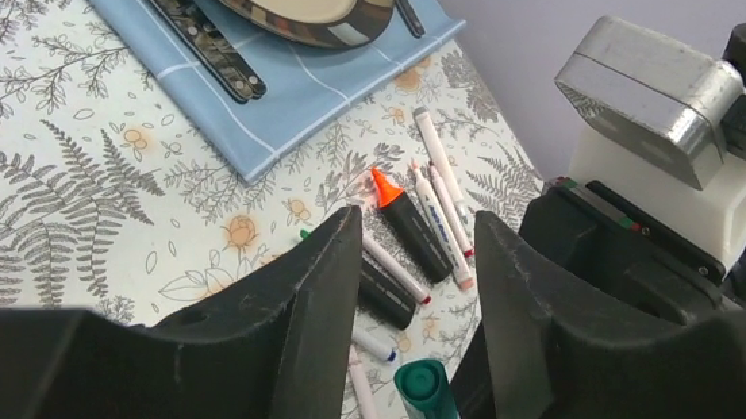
Input: Let me know if the teal pen cap at (x=422, y=379) or the napkin at (x=314, y=84) is nearer to the fingertips.
Output: teal pen cap
Input: To center the gripper on the white pen at (x=434, y=210), go left or right?
Output: right
Input: From the tips of the fingers, how far forward along the approach axis is the white pen at (x=434, y=210), in cm? Digits only.
Output: 16.1
